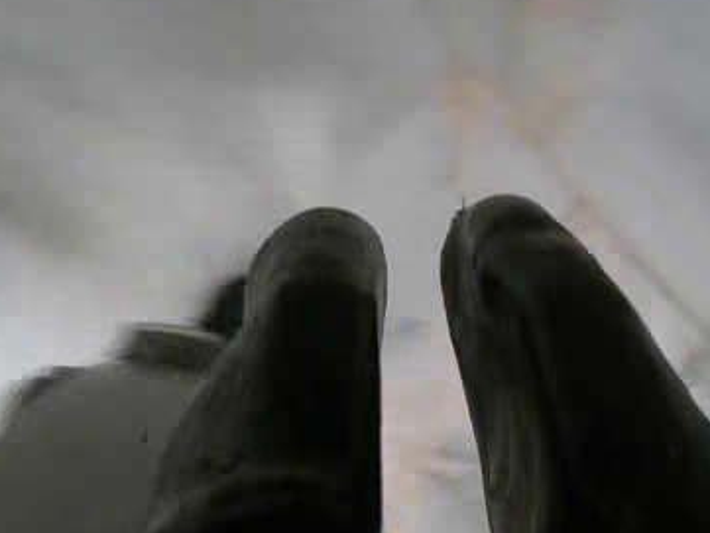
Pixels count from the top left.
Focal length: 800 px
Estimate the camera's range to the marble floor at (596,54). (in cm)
about 66.6 centimeters
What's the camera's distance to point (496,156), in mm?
about 660 millimeters
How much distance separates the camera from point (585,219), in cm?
about 67.7 centimeters
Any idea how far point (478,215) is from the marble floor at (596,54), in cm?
about 62.8 centimeters
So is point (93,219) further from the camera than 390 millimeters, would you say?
yes
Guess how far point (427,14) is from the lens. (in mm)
about 649 millimeters
